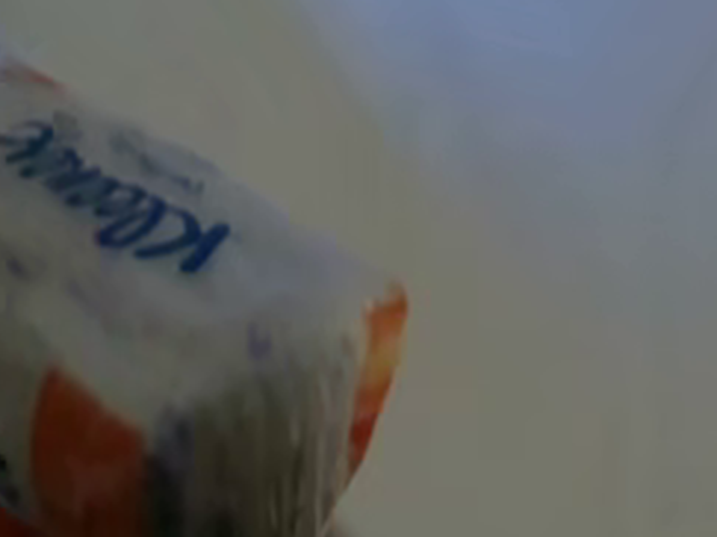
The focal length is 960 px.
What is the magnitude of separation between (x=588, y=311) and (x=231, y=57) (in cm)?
13.0

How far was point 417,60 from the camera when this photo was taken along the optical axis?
8.88 inches

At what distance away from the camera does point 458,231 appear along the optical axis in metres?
0.273

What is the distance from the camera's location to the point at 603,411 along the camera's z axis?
0.329 m

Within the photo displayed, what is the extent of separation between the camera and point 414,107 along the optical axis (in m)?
0.237

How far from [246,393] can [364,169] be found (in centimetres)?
19.2

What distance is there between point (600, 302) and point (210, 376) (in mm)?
234

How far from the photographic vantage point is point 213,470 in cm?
6.8

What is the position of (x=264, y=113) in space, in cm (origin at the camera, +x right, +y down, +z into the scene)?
(-2.5, -4.0, 24.6)

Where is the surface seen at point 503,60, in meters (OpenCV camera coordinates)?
(0.031, -0.046, 0.223)

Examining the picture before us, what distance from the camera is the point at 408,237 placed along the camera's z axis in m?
0.276

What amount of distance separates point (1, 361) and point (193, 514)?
0.019m

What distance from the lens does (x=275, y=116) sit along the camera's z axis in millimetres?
246

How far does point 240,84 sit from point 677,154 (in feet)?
0.343

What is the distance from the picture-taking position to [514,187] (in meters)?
0.255

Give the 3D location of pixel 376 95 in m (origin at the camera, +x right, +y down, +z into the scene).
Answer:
(0.003, -0.042, 0.236)

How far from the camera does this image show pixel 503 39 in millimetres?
217
